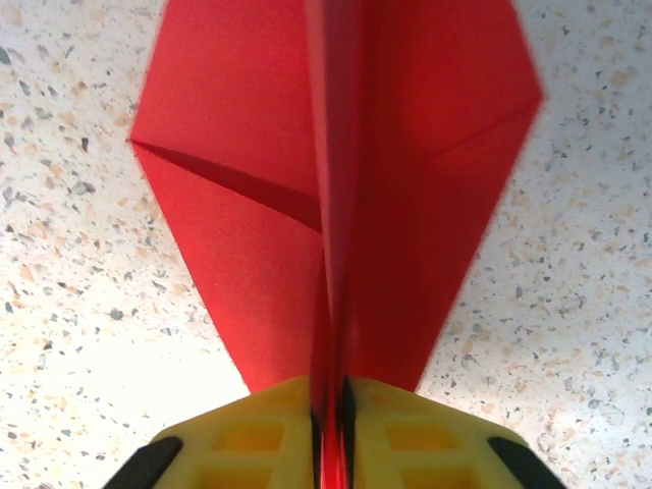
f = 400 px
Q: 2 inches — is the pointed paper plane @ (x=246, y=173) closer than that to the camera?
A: nope
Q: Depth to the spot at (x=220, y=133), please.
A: 4.1 inches
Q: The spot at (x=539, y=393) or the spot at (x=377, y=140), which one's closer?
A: the spot at (x=377, y=140)
